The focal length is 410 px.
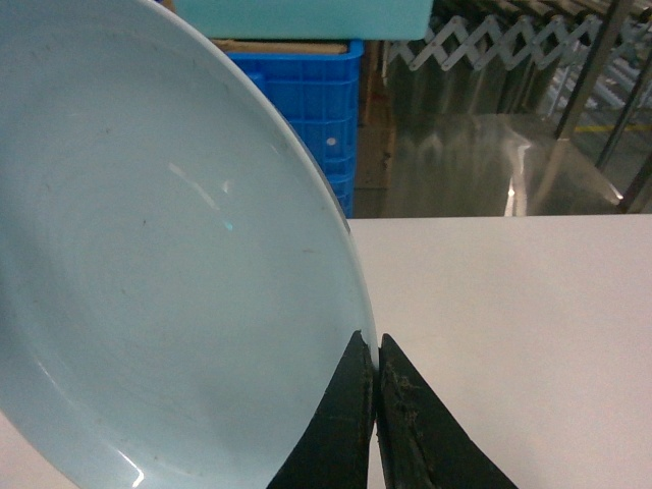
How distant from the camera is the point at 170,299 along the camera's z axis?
0.432 ft

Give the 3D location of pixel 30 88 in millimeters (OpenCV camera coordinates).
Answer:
(-87, -48, 118)

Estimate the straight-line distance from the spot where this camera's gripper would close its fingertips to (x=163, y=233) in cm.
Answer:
6.9

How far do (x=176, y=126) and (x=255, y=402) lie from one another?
88 mm

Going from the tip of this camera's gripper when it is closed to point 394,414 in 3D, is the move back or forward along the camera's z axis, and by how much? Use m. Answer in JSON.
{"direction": "back", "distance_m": 0.025}

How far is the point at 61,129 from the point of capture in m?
0.12

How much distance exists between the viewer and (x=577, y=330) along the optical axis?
45.1cm

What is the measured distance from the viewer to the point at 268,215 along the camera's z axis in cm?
10.4

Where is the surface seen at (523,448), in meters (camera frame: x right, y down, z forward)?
(0.170, 0.174, 0.362)

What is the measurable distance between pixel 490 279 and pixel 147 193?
462 mm

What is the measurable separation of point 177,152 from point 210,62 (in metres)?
0.03

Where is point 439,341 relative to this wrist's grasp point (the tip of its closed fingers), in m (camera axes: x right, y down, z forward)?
(0.107, 0.072, 0.338)

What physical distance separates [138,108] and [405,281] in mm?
420

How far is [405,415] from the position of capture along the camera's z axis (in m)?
0.07

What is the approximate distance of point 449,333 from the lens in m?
0.45

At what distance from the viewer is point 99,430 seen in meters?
0.17

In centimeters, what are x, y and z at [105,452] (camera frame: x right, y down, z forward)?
(-9.1, 8.1, 16.5)

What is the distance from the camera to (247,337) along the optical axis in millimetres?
124

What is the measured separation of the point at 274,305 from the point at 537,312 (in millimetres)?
437

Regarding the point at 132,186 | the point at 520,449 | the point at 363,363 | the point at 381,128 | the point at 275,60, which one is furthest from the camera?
the point at 381,128

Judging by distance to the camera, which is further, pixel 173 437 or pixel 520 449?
pixel 520 449

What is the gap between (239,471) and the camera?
14.7 centimetres

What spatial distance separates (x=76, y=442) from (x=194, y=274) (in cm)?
10.2

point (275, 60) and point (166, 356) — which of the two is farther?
point (275, 60)

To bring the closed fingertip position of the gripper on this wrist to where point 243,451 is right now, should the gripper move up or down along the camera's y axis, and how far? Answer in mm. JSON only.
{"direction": "down", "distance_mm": 48}

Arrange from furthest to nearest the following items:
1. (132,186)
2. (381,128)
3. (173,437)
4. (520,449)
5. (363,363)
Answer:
(381,128)
(520,449)
(173,437)
(132,186)
(363,363)

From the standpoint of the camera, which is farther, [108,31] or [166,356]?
[166,356]
